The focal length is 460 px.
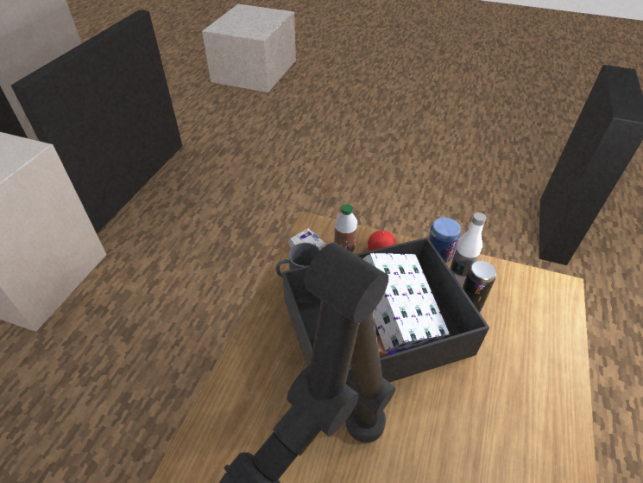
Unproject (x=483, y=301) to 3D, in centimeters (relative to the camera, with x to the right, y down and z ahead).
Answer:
(40.9, 15.0, 114.7)

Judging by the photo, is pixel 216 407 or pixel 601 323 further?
pixel 601 323

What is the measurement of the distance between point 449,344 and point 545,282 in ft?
1.44

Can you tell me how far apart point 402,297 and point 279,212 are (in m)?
1.46

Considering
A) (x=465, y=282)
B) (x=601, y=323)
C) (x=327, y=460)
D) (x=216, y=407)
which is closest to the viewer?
(x=327, y=460)

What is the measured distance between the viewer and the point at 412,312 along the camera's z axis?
1.04 m

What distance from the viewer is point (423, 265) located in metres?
1.27

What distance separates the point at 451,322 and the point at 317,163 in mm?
1730

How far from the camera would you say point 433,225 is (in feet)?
4.12

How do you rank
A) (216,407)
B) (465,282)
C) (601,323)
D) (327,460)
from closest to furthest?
(327,460)
(216,407)
(465,282)
(601,323)

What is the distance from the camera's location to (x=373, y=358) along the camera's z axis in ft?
2.18

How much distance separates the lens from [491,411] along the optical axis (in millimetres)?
1008

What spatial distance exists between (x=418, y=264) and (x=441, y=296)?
122 mm

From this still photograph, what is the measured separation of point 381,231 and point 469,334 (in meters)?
0.40

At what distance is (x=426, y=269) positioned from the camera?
4.106ft

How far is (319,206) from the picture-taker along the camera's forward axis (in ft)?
8.06

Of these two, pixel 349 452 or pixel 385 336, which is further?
pixel 385 336

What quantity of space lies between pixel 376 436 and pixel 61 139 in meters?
1.78

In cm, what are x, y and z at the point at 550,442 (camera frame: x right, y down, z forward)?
(48.5, 42.6, 96.1)

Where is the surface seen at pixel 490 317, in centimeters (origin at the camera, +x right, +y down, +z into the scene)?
(44.0, 19.7, 118.3)

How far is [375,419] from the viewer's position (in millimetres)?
925

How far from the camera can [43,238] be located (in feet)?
5.95
